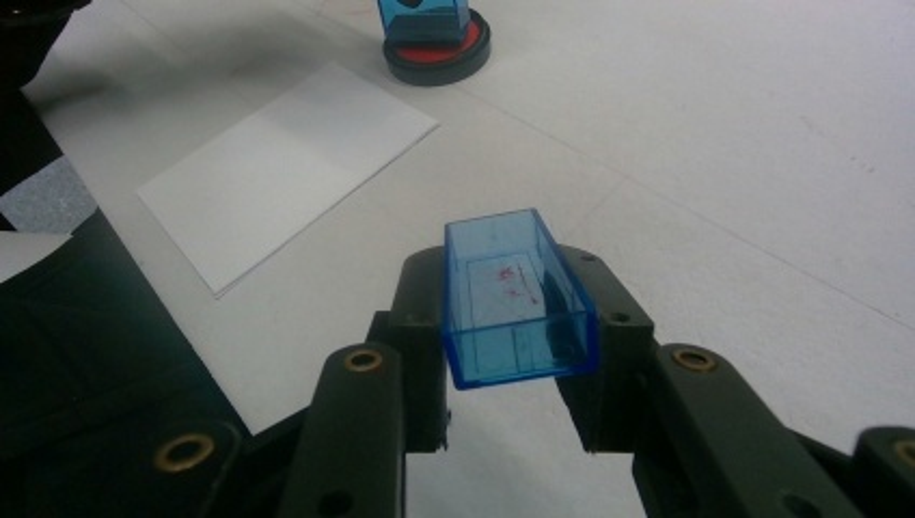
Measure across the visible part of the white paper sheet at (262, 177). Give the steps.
Actual span ≈ 14.6 cm
Edge pixels: (178, 244), (377, 88)
Span in pixels = √((377 - 178)² + (244 - 88)²) = 253 px
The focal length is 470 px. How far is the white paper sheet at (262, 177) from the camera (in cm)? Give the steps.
Distance from the camera = focal length · actual span / span in pixels = 470 · 14.6 / 253 = 27.1 cm
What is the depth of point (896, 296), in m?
0.180
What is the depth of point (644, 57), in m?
0.279
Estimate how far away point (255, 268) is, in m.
0.229
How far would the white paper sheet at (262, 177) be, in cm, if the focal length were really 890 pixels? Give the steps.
Distance from the camera = focal length · actual span / span in pixels = 890 · 14.6 / 253 = 51.4 cm
